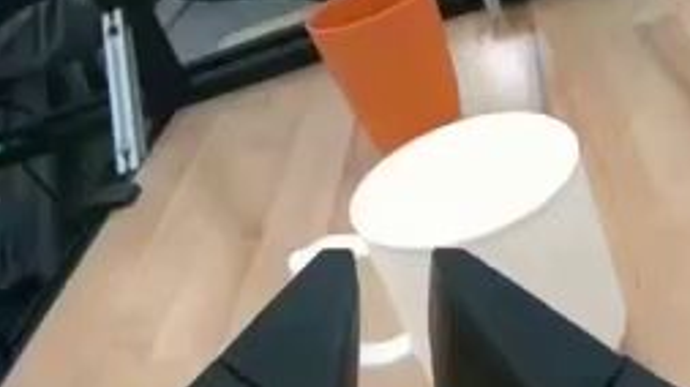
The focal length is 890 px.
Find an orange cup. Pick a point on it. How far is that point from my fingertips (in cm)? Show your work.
Where the fingertips would meet: at (406, 283), depth ≈ 10.9 cm
Orange cup: at (377, 34), depth ≈ 50.2 cm
Forward = object depth - fingertip depth = 50.2 - 10.9 = 39.3 cm
Right of the fingertips ≈ 2.2 cm
Down from the fingertips ≈ -7.4 cm
Straight-line distance = √(forward² + right² + down²) = √(39.3² + 2.2² + (-7.4)²) = 40.1 cm
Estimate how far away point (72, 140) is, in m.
0.878
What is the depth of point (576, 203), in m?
0.307
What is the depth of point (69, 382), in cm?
48.8
